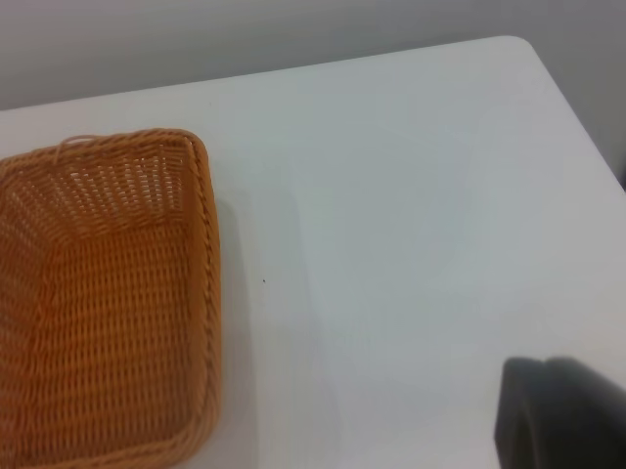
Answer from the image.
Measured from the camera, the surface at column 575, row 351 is 42.7 cm away.
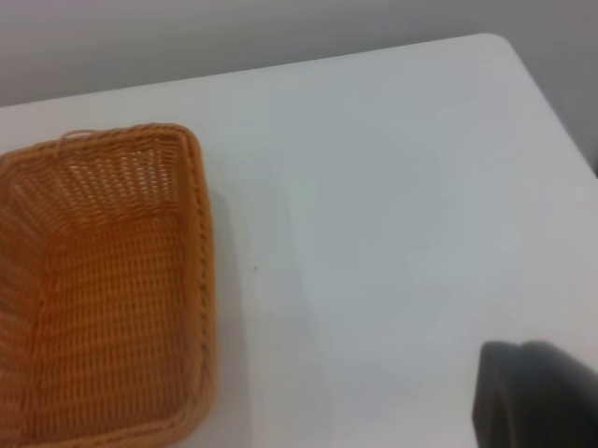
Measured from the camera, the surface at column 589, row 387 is 10.3 cm away.
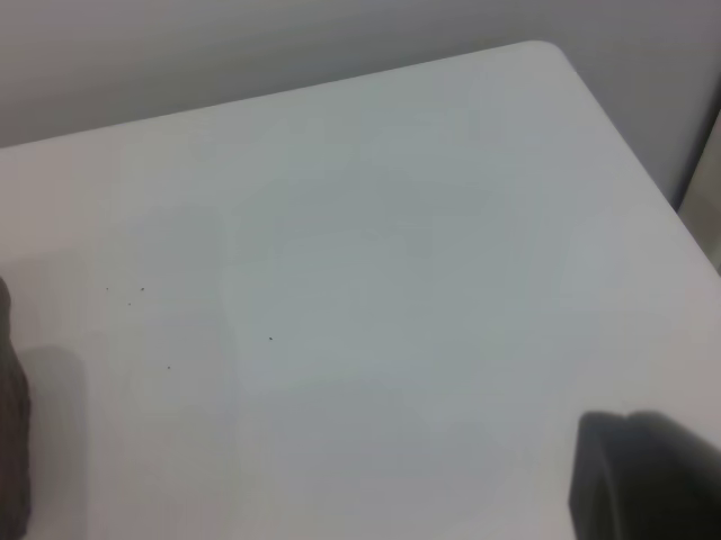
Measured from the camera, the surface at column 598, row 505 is 11.0 cm away.
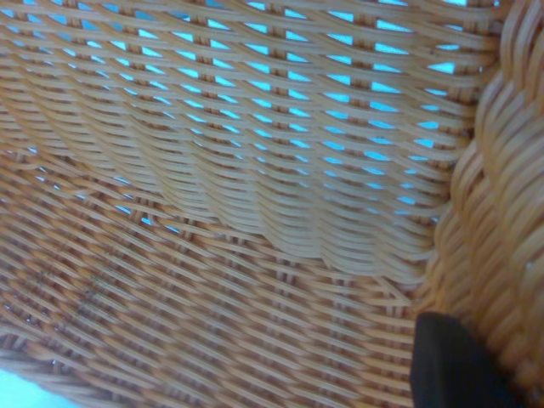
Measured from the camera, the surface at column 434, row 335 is 10.8 cm away.
